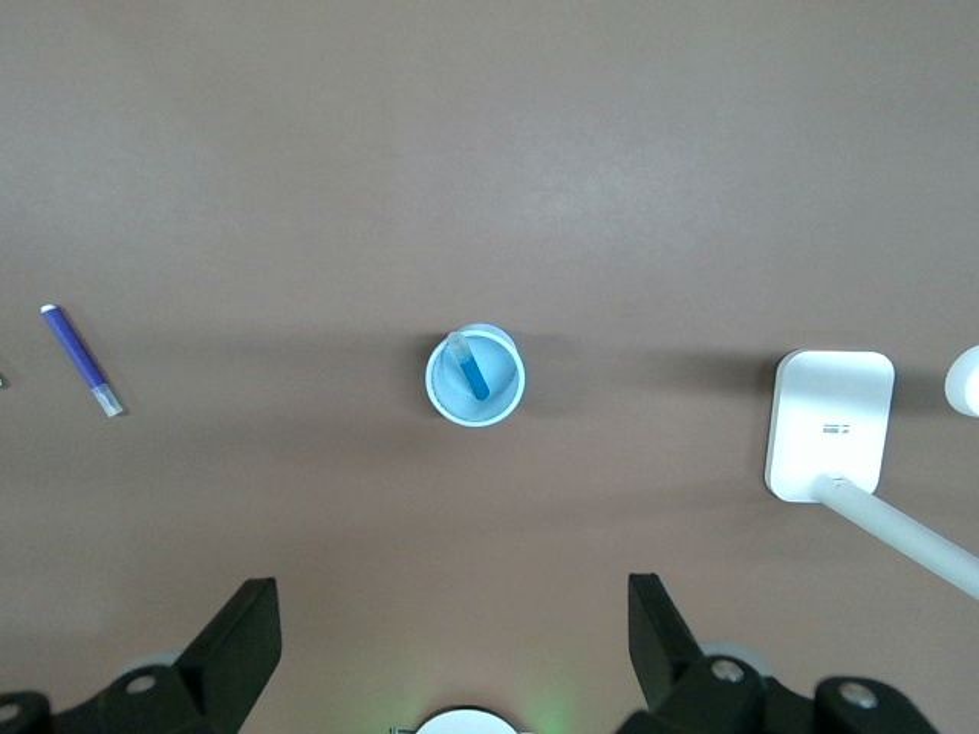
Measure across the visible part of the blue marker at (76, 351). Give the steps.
Real span ≈ 13.4 cm
Edges: (46, 304), (117, 413)
Span in pixels = √((117 − 46)² + (413 − 304)²) = 130 px
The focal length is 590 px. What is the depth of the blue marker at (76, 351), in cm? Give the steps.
Depth = focal length × real span / span in pixels = 590 × 13.4 / 130 = 60.8 cm
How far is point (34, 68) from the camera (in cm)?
58.1
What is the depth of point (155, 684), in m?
0.10
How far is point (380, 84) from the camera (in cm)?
57.8
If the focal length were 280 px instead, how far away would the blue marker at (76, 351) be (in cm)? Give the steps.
Depth = focal length × real span / span in pixels = 280 × 13.4 / 130 = 28.9 cm
